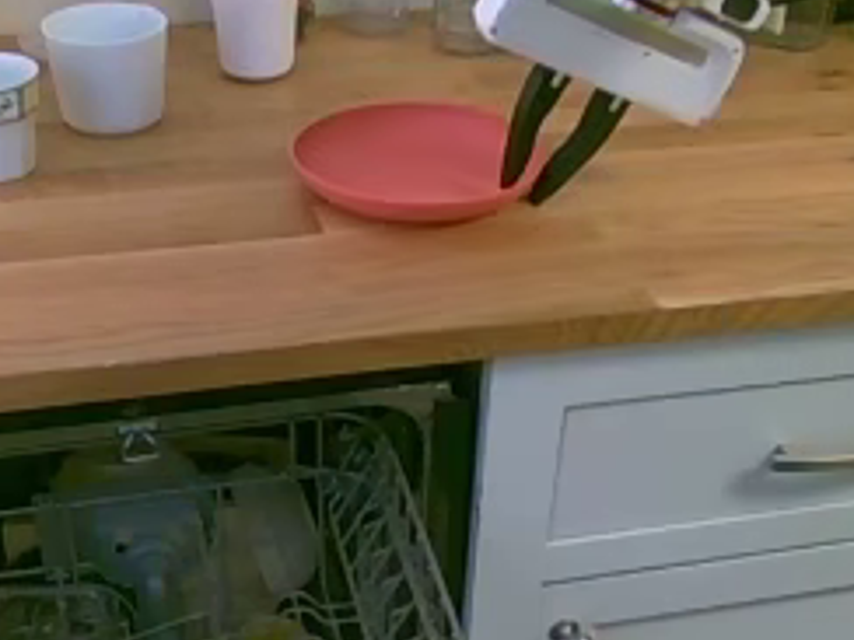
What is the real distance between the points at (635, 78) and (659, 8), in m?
0.056
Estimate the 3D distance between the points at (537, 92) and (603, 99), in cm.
5.5
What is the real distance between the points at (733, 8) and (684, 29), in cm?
3.5
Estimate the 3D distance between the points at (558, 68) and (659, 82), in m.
0.078
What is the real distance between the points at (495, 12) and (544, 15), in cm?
3.5
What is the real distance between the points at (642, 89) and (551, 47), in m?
0.082
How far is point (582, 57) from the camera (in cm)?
94.5
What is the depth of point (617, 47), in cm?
94.6
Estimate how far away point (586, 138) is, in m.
0.998
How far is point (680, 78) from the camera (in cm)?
97.3
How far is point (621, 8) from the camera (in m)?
0.931
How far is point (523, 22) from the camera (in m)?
0.919
